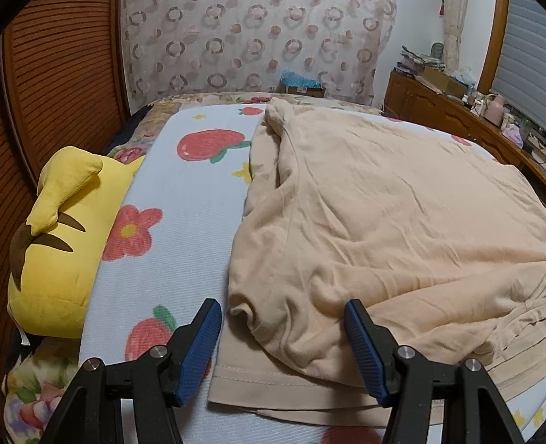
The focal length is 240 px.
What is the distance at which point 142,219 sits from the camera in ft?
0.512

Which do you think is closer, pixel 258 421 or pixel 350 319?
pixel 258 421

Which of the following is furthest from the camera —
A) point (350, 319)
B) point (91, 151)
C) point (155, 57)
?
point (155, 57)

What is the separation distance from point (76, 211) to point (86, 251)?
0.271ft

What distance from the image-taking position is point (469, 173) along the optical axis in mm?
255

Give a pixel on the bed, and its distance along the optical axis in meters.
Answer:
(177, 232), 0.149 meters

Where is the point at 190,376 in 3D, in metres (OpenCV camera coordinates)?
(-0.029, 0.051, 0.068)

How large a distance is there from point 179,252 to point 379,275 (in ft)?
0.384

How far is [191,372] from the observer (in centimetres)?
6.9

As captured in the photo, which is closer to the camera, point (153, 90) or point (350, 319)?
point (350, 319)

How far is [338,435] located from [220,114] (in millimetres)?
345

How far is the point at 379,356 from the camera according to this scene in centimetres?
6.7

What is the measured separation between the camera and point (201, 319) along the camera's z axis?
9.1 cm

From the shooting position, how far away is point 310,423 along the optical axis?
7.6 centimetres

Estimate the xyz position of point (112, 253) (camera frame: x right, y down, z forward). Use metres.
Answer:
(-0.104, 0.017, 0.133)

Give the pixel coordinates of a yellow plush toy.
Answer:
(59, 236)

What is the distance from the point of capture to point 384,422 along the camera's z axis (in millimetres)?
73

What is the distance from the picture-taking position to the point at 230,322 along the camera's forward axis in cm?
10.8

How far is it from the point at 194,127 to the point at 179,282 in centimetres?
21.3
